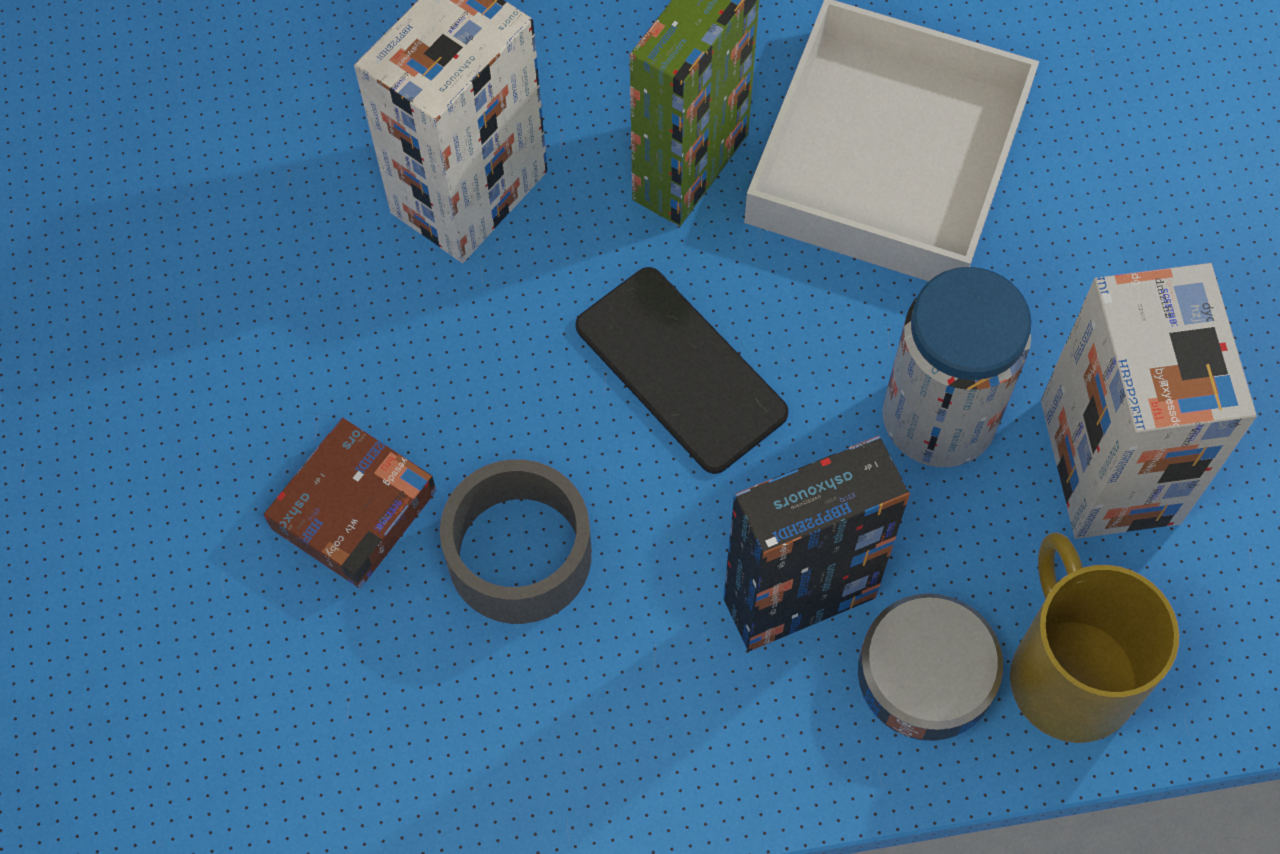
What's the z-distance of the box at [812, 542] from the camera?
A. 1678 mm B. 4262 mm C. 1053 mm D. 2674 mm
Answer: C.
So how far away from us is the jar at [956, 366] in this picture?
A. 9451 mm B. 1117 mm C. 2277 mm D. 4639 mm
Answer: B.
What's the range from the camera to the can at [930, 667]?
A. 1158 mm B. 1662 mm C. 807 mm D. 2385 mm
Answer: A.
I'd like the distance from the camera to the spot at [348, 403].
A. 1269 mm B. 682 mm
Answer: A.
